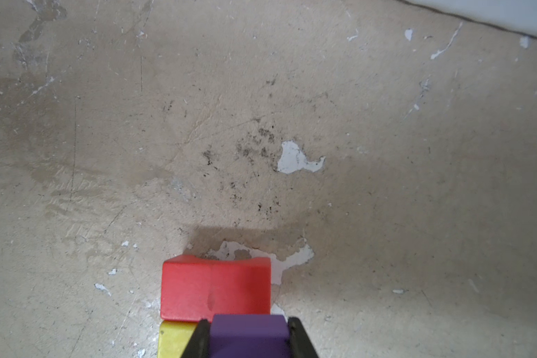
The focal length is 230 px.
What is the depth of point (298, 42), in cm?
16.4
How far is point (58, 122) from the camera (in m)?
0.175
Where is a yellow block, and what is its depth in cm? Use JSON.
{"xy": [174, 348], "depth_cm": 12.6}
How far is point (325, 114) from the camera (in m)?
0.158
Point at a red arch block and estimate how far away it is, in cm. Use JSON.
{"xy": [215, 287], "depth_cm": 12.6}
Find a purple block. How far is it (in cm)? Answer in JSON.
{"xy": [249, 354], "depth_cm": 8.0}
